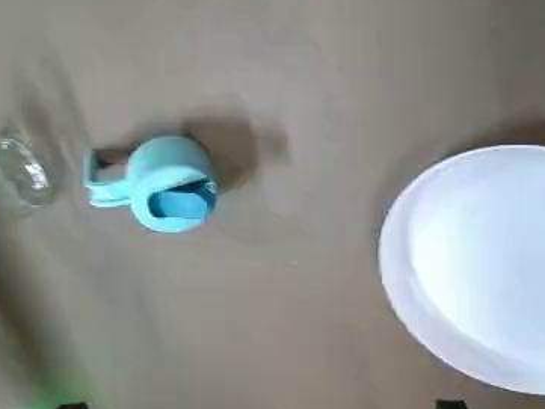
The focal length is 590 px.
To bring the white plate at (533, 266) into line with the stationary gripper, toward which side of the picture should it be moved? Return JSON. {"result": "left"}
Would the gripper's fingertips stop short of the white plate at (533, 266) on a forward move of 4 in? Return JSON. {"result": true}
